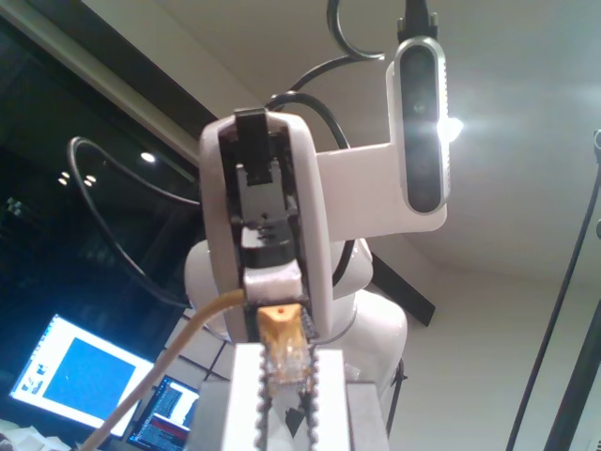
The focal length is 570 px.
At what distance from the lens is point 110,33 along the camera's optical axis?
8.586ft

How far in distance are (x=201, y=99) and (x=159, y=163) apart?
1.672 ft

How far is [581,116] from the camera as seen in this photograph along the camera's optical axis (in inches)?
85.51

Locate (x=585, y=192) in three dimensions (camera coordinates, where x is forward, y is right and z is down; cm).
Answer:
(253.3, 124.4, -16.5)

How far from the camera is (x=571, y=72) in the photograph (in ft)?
6.627

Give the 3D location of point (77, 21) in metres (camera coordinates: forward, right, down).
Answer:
(2.647, -1.027, -0.955)

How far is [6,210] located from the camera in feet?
8.926

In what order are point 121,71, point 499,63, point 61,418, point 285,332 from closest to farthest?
point 285,332 → point 61,418 → point 499,63 → point 121,71

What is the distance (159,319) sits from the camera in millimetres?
2859

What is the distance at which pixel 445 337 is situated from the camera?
355.4 cm

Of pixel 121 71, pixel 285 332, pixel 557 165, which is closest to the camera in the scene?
pixel 285 332

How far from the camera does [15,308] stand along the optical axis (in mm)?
2658

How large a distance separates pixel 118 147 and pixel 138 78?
1.298 ft

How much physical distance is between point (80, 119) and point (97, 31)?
0.477 metres

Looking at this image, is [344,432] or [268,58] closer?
[344,432]

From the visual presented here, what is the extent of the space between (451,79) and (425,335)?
1.873 m

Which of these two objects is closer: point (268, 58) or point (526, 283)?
point (268, 58)

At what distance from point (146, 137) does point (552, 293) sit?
7.871ft

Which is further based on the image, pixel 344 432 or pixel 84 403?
pixel 84 403

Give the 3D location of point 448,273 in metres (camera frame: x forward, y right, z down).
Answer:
(3.843, 0.983, 0.294)

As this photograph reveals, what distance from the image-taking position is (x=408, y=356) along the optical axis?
11.989 ft

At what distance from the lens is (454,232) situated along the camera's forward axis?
11.022ft

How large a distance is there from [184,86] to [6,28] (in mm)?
901
